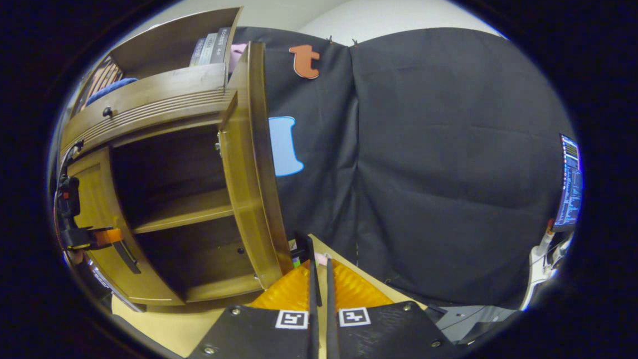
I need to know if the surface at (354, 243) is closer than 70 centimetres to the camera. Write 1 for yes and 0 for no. 0
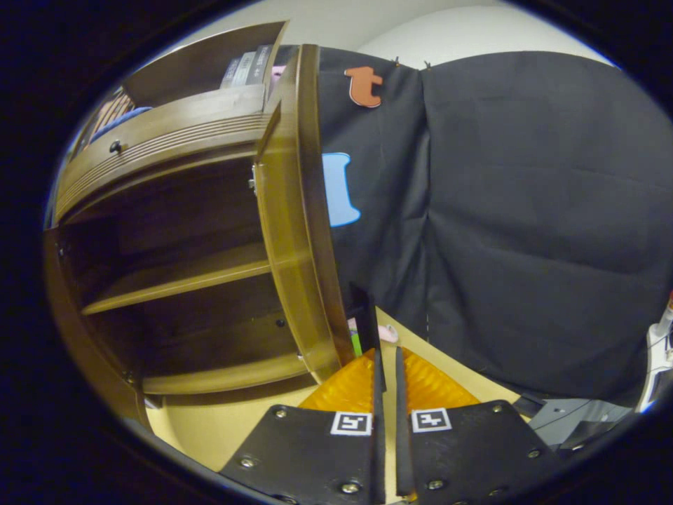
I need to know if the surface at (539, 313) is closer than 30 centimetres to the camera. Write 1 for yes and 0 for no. 0
